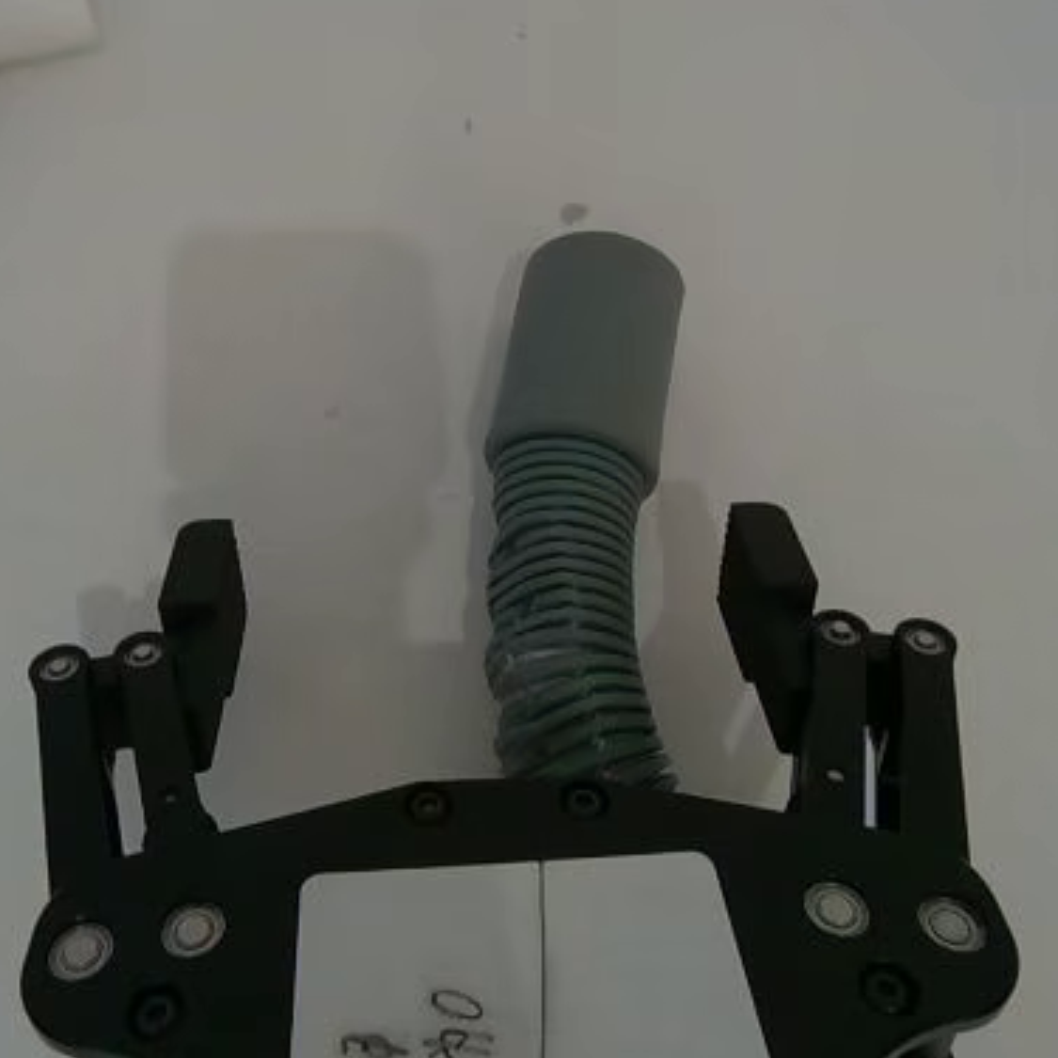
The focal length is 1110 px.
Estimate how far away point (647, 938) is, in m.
0.100
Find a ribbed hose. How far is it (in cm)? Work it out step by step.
Position in the image: (565, 675)
Endpoints: (491, 623), (634, 609)
Size in the image = sqrt((634 - 491)^2 + (623 - 609)^2) = 144 px
Actual size ≈ 1.9 cm
Depth = focal length * actual size / size in the image = 1110 * 1.9 / 144 = 14.6 cm
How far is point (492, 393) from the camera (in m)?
0.183
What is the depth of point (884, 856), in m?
0.111
